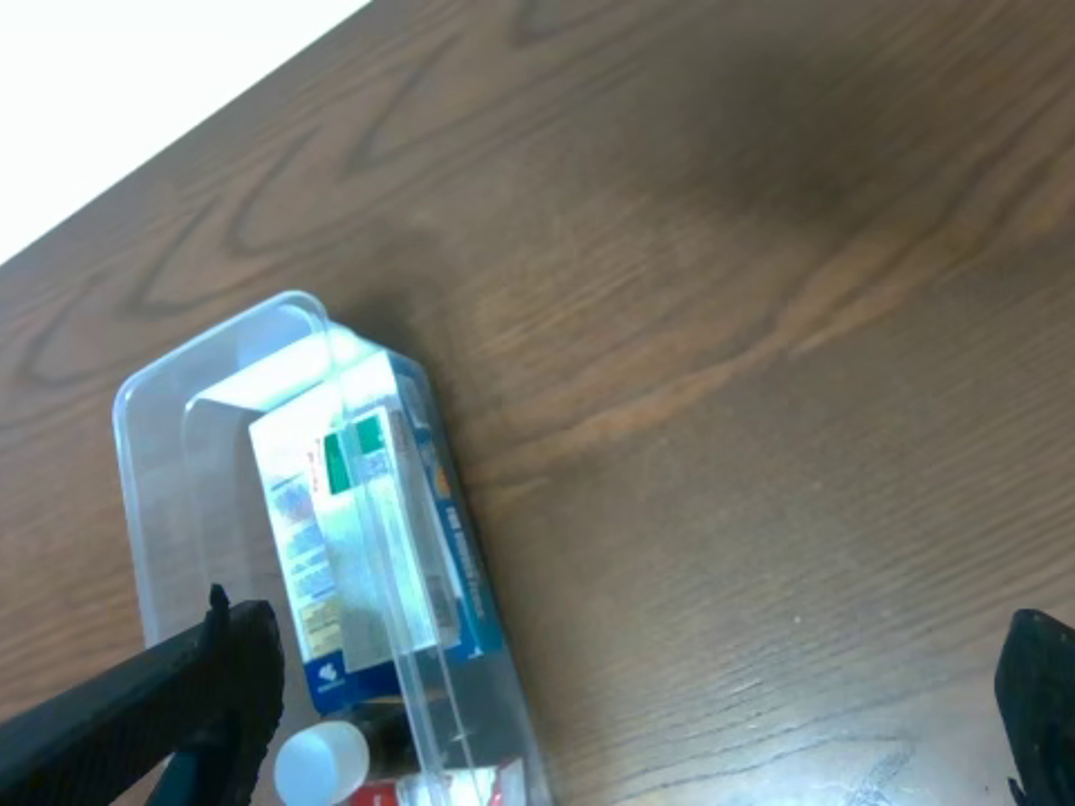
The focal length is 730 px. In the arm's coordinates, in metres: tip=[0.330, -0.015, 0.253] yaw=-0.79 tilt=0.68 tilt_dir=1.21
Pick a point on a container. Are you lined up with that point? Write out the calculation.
Container: at (278, 354)
Going straight down, the gripper lands at: (819, 571)
Error right in the picture: about -0.257 m
Error up in the picture: about 0.104 m
Picture right, in the arm's axes = (cos(yaw), sin(yaw)) = (cos(-0.79), sin(-0.79)) = (0.704, -0.710)
Picture up, in the arm's axes = (-sin(yaw), cos(yaw)) = (0.710, 0.704)
Move = error right * picture right + error up * picture up = -0.257 * (0.704, -0.710) + 0.104 * (0.710, 0.704) = (-0.107, 0.256) m
New position = tip + move = (0.330, -0.015) + (-0.107, 0.256) = (0.223, 0.241) m
Length of the move = sqrt((-0.107)^2 + 0.256^2) = 0.277 m
Lined up (within 0.02 m)? 0.277 >= 0.02, so no
